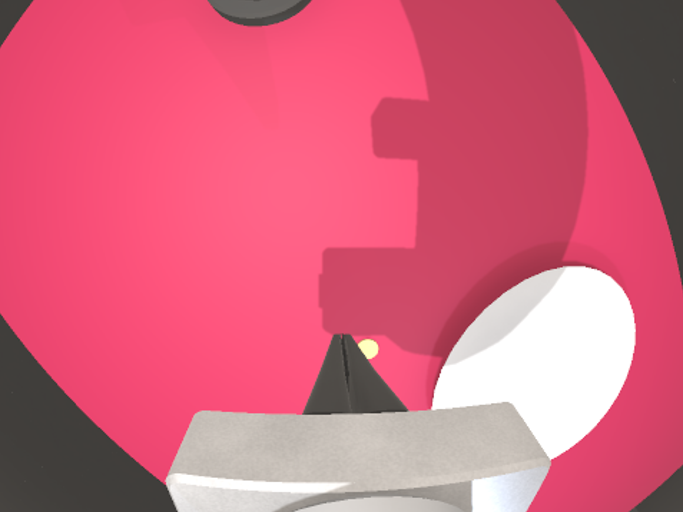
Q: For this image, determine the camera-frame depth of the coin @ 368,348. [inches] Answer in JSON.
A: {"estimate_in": 11.6}
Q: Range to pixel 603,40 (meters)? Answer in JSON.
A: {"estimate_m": 0.847}
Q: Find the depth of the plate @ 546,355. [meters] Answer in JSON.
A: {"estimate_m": 0.301}
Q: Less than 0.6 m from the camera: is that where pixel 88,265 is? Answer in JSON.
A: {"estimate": true}
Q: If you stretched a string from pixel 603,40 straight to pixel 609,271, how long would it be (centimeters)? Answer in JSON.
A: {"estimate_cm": 111.5}
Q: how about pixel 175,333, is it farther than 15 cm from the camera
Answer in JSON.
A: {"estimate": true}
